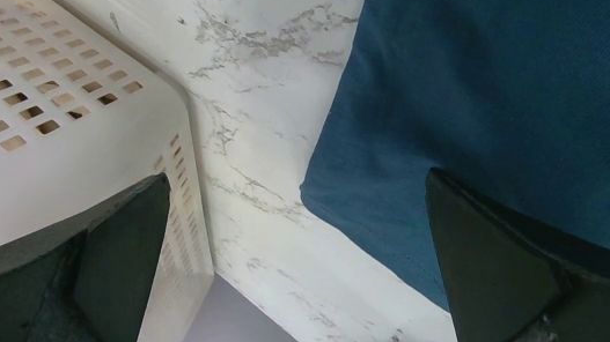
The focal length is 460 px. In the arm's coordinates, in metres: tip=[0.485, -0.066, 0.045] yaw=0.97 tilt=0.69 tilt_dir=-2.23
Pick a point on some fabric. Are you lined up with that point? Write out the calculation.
Fabric: at (507, 66)
Where the gripper would land if lowered straight down: (342, 134)
Error right in the picture ≈ 0.042 m
Error up in the picture ≈ 0.052 m
Picture right, in the arm's axes = (cos(yaw), sin(yaw)) = (cos(0.97), sin(0.97)) = (0.565, 0.825)
Picture up, in the arm's axes = (-sin(yaw), cos(yaw)) = (-0.825, 0.565)
Move = error right × picture right + error up × picture up = 0.042 × (0.565, 0.825) + 0.052 × (-0.825, 0.565) = (-0.019, 0.064) m
New position = tip + move = (0.485, -0.066) + (-0.019, 0.064) = (0.466, -0.002) m
Distance to move = √((-0.019)² + 0.064²) = 0.067 m
Lined up (within 0.02 m)? 0.067 ≥ 0.02, so no
